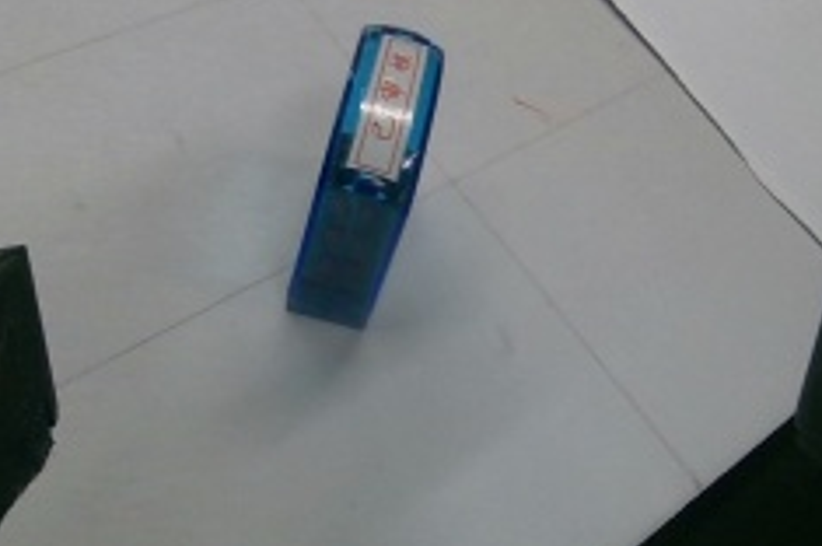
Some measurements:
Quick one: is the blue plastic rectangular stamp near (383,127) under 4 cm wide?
yes
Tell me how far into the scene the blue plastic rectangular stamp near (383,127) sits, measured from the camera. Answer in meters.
0.151 m
